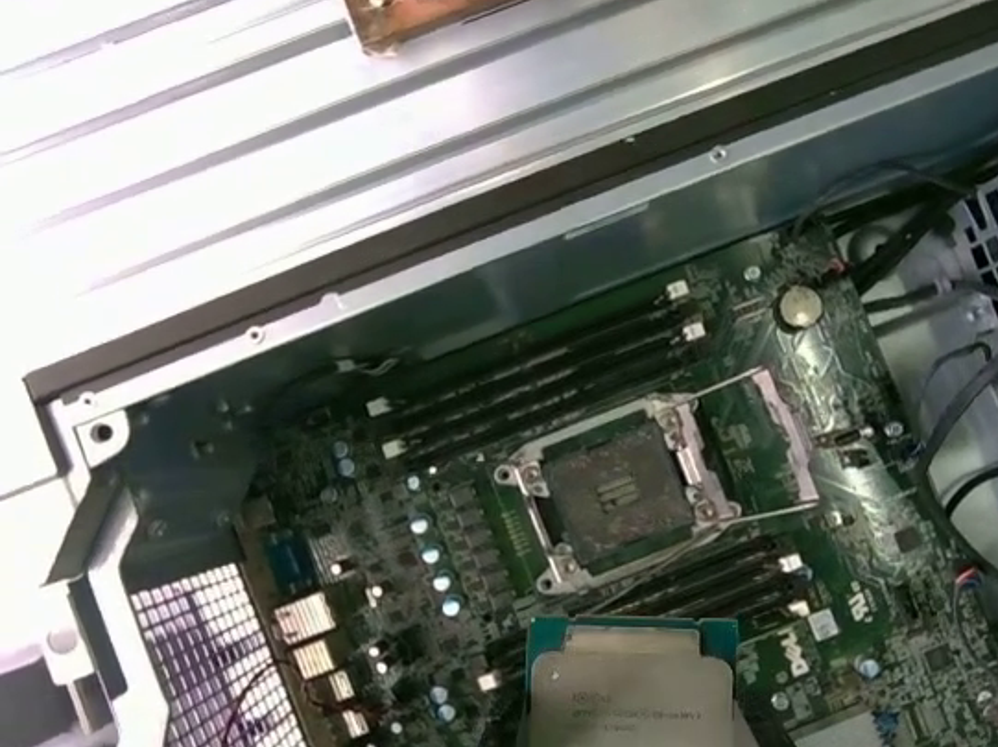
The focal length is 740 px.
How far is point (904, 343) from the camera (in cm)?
36.5
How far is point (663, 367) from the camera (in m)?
0.347
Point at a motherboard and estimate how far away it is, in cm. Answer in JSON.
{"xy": [683, 445], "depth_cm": 34.3}
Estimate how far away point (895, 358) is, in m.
0.364
